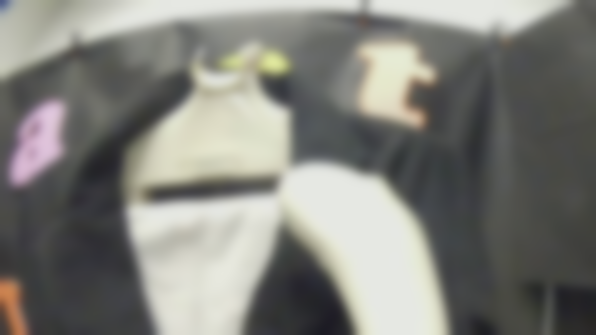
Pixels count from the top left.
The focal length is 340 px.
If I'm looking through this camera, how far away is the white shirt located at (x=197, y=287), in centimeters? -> 20.0 cm.
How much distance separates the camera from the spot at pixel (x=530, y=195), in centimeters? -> 63.5 cm.
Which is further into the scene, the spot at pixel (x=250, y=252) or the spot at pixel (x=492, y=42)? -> The spot at pixel (x=492, y=42).
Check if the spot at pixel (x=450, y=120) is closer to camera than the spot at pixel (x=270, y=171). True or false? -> False.
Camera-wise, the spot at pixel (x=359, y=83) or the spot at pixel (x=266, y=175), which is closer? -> The spot at pixel (x=266, y=175).
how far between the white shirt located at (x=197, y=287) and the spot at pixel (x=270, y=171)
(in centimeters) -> 9.9 cm.
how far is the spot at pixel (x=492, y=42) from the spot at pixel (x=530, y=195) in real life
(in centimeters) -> 60.4 cm.
